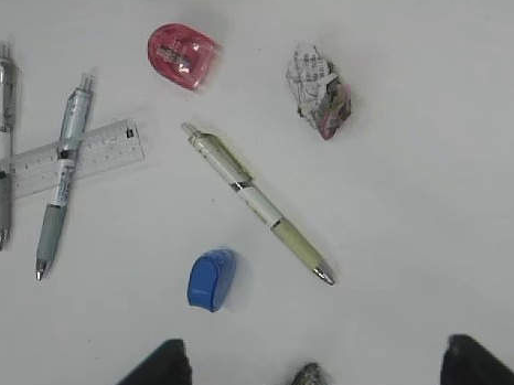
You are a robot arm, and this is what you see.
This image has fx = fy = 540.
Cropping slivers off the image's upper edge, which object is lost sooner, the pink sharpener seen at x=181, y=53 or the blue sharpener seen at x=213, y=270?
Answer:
the pink sharpener
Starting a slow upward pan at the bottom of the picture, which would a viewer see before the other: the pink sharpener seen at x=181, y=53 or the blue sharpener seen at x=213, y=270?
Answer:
the blue sharpener
